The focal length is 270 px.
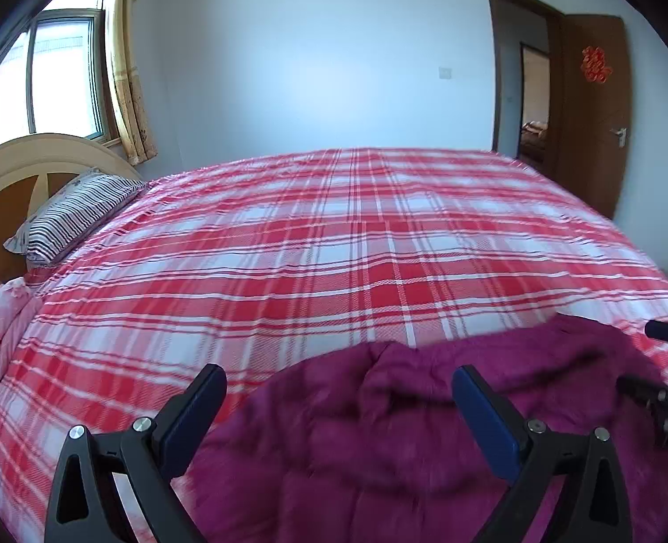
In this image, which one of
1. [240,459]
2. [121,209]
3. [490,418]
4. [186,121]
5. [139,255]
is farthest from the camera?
[186,121]

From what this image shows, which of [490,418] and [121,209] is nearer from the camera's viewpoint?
[490,418]

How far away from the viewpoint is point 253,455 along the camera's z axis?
6.00 inches

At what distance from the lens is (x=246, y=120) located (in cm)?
168.1

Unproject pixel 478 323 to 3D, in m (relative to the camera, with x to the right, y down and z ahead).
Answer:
(0.148, 0.052, 0.247)

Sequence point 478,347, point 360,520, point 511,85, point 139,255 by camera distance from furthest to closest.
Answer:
point 511,85 > point 139,255 > point 478,347 > point 360,520

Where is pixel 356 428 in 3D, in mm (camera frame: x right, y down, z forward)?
(15, 104, 159)

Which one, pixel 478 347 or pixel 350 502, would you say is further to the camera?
pixel 478 347

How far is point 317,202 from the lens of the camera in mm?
538

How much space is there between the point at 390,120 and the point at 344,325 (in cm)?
187.9

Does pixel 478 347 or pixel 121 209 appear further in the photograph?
pixel 121 209

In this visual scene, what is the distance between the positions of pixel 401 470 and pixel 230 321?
23.4 cm

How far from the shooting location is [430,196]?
1.759 feet

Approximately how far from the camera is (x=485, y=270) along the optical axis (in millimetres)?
314

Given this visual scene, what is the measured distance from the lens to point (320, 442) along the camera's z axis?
15.5 cm

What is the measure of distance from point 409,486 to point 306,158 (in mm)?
959

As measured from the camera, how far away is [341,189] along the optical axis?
596 mm

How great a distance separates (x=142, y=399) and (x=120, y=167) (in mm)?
1452

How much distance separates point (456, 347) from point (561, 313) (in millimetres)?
170

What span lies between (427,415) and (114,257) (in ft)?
2.106

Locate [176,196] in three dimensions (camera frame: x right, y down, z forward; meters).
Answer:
(-0.513, -0.252, 0.764)

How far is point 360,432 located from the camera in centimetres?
15.7

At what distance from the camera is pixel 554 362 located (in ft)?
0.562
